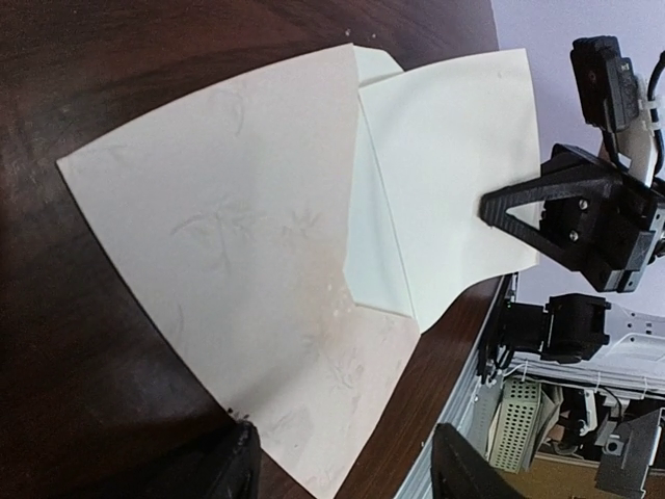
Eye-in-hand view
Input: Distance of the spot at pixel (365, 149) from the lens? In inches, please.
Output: 5.2 in.
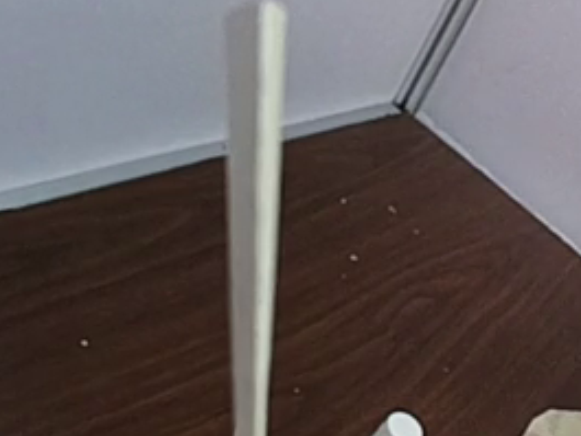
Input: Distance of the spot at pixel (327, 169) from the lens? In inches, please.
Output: 30.5 in.
